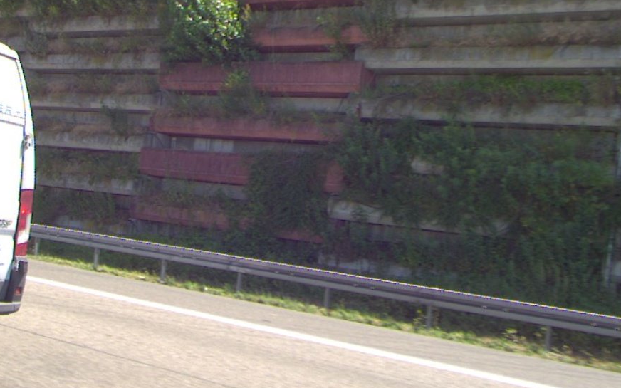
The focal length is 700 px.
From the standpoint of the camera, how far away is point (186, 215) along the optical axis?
18.8m

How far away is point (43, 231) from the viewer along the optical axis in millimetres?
4944

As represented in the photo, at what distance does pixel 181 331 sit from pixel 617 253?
9592 millimetres

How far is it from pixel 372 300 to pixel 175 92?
26.6 ft

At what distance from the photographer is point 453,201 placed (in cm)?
1614

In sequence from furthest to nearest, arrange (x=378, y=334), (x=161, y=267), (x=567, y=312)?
(x=161, y=267) → (x=567, y=312) → (x=378, y=334)

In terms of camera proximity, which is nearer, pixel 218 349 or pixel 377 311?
pixel 218 349

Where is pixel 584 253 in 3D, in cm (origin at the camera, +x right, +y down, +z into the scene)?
(538, 117, 1482)

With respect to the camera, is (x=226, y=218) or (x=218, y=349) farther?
(x=226, y=218)

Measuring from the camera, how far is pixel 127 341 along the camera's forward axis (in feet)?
25.6

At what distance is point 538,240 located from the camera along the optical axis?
1512 centimetres

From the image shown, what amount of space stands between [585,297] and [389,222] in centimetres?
437

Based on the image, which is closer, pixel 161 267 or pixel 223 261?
pixel 223 261

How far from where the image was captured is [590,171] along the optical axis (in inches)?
578

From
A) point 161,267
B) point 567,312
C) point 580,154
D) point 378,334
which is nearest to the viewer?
point 378,334

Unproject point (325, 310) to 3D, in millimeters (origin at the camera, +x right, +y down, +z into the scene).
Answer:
(256, 2182, 13790)

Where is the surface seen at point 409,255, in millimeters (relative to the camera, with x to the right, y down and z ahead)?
(2148, 1333, 16144)

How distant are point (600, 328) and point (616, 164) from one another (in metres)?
4.64

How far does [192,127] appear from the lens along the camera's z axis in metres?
19.6

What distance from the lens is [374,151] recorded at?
17.0m

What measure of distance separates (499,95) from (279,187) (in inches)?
216

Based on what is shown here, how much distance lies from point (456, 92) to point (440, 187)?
2.32 m

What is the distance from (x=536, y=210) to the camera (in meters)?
15.3
